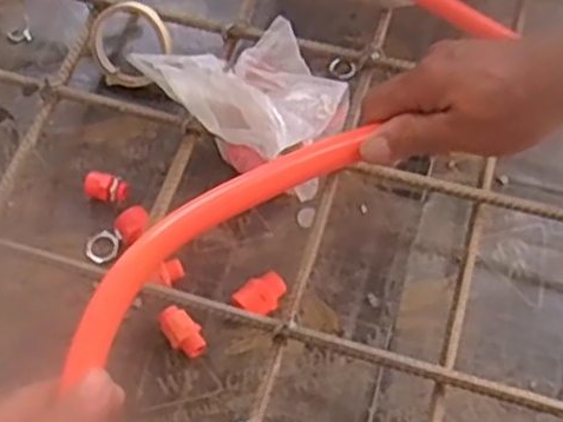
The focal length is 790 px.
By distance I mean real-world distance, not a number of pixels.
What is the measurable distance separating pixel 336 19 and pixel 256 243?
30.5 centimetres

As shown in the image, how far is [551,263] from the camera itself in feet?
2.60

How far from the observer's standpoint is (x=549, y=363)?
2.463 feet

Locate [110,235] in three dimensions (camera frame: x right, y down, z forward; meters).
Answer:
(-0.175, 0.025, 0.804)

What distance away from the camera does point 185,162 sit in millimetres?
788

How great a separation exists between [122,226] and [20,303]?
12.3 cm

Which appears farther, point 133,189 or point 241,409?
point 133,189

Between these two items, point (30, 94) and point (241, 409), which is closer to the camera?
point (241, 409)

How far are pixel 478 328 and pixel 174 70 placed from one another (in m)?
0.39

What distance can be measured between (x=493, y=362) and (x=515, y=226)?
0.472 ft

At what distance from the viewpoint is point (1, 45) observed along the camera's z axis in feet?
2.97

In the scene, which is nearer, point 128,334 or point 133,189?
point 128,334

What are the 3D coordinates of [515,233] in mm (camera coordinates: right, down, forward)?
(235, 23, 804)

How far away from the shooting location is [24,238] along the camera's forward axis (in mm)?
791

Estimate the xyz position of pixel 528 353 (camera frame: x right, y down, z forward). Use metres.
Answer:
(0.233, 0.135, 0.756)

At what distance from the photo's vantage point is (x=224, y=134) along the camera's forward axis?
29.27 inches

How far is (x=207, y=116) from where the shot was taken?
0.77 metres

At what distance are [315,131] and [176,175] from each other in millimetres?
145

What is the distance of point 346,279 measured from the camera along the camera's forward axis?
0.78 m

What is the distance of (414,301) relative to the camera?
76.9cm

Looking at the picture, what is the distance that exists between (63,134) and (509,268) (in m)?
0.49
